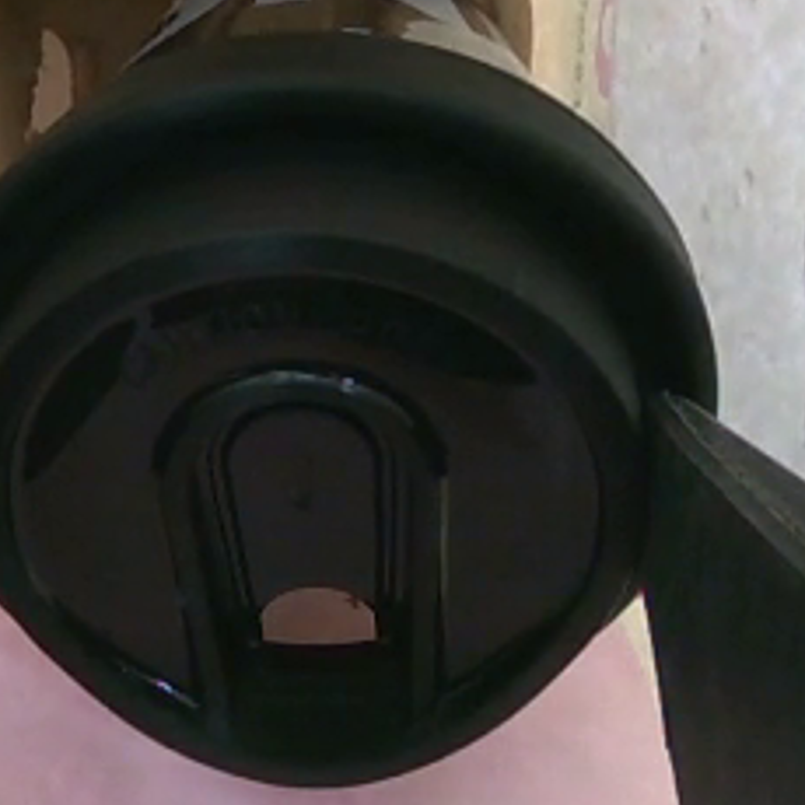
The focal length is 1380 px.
Please work out how wide the object at pixel (313, 337) is. [centimetres] -> Approximately 7.8 cm
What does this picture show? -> A close-up of a black drinking lid on a cup or tumbler, with a dark gripper finger beside it and pink and grey surfaces behind.
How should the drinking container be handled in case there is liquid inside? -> Keep it upright and grip it gently around the side, since its drinking hole looks open.
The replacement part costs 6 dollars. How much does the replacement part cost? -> The replacement part costs 6 dollars.
So how far away from us is the object at pixel (313, 565) in this picture? [centimetres] -> Approximately 14.4 cm
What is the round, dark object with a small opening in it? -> It is a black lid for a drinking cup or tumbler.
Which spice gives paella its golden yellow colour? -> Saffron
